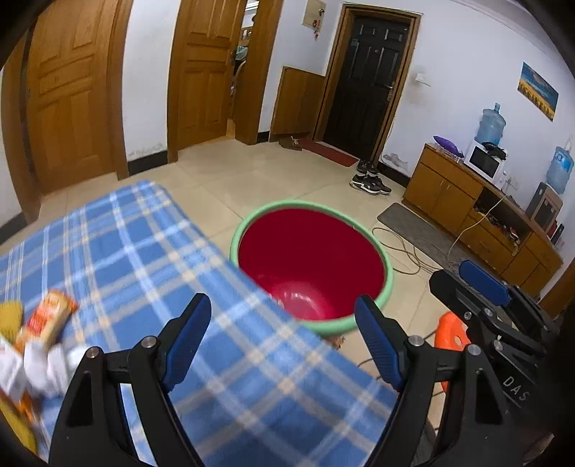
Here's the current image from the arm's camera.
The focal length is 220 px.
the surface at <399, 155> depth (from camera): 200 centimetres.
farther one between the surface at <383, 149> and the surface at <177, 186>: The surface at <383, 149>.
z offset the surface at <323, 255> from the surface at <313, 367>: 27 centimetres.
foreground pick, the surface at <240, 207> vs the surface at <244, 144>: The surface at <240, 207>.
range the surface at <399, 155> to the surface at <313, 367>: 240 centimetres.
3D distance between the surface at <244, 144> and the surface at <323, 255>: 200 centimetres.
